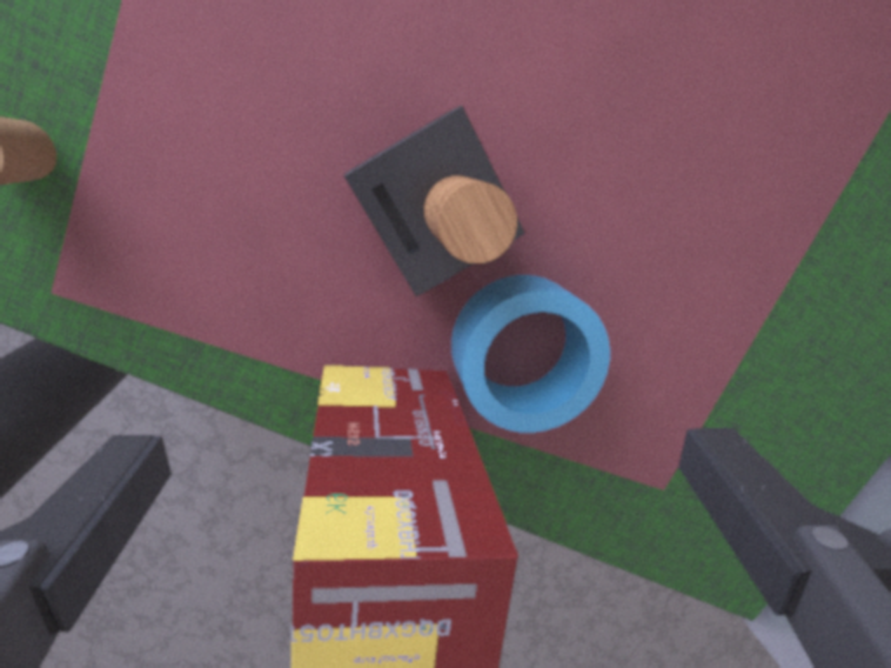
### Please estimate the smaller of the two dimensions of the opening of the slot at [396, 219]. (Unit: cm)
0.8

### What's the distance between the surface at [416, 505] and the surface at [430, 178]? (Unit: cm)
18.3

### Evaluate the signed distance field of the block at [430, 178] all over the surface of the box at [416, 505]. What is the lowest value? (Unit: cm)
7.0

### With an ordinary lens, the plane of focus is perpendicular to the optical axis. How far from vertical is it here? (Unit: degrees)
70

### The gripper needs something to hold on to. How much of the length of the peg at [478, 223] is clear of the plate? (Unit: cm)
6.2

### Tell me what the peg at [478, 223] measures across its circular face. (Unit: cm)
3.9

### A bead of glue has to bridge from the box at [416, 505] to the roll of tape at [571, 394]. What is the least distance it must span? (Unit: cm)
0.7

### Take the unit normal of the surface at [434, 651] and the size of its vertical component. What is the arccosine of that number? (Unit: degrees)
0

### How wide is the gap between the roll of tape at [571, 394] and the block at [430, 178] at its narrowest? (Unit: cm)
3.4

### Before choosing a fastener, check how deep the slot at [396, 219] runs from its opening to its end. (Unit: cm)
1.3

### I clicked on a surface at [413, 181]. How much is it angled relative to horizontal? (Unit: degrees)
0

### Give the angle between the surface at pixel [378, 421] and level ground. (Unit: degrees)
90

